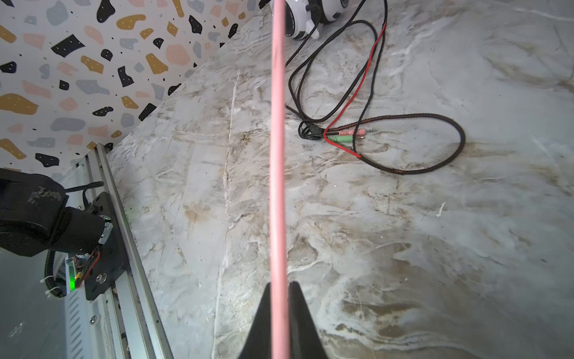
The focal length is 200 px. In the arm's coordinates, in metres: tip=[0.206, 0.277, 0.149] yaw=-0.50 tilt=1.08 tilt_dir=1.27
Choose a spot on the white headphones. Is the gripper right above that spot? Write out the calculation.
White headphones: pixel (305, 13)
Spot straight below the gripper: (327, 306)
Error right in the image ≈ 0.030 m (measured parallel to the ground, though from here the point appears left of the landing spot)
Error up in the image ≈ 0.441 m
Image right, in the arm's axes = (cos(yaw), sin(yaw)) = (cos(-0.50), sin(-0.50)) = (0.878, -0.479)
Image up, in the arm's axes = (-sin(yaw), cos(yaw)) = (0.479, 0.878)
Move = error right × image right + error up × image up = 0.030 × (0.878, -0.479) + 0.441 × (0.479, 0.878) = (0.238, 0.373) m
New position = tip + move = (0.206, 0.277) + (0.238, 0.373) = (0.444, 0.650) m
Distance to move = √(0.238² + 0.373²) = 0.442 m
Lined up (within 0.02 m)? 0.442 ≥ 0.02, so no
